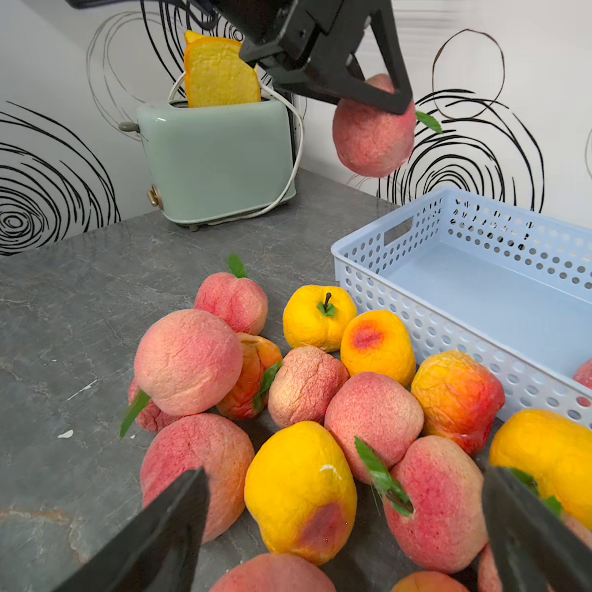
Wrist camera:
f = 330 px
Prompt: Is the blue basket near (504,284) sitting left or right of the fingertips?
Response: right

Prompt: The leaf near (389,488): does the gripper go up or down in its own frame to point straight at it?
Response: down

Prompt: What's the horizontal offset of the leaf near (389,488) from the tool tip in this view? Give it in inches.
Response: 1.0 inches to the right

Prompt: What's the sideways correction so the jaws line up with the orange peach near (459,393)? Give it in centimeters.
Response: 8.0 centimeters to the right

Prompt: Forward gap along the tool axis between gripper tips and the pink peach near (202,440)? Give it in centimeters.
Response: 8.0 centimeters

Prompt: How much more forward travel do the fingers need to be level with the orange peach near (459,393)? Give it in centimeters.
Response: 12.2 centimeters

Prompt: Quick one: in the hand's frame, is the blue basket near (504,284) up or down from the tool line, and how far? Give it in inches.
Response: 4.0 inches down

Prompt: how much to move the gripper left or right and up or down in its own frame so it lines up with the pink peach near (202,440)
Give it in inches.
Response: 3.5 inches to the left / 3.0 inches down

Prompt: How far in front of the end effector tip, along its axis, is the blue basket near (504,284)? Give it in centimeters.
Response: 34.3 centimeters

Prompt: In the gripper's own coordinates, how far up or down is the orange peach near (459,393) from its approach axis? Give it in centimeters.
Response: 7.8 centimeters down

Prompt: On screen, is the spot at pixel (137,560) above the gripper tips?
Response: no

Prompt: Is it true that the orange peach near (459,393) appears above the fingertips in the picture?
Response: yes

